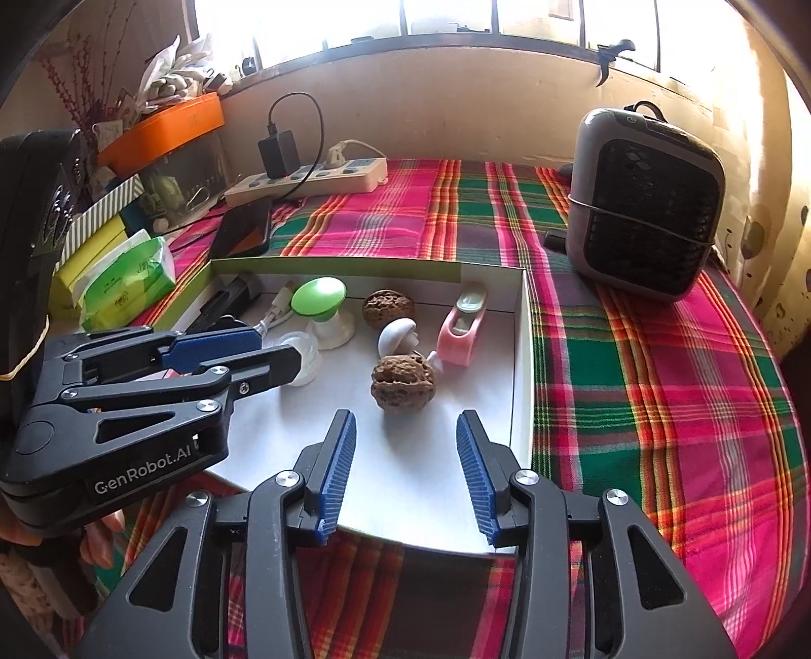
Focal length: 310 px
width across the brown wrinkled walnut at (401, 378) (centimetres) ... 2.9
the grey heater at (646, 197) camera range (centimetres) ... 13.7
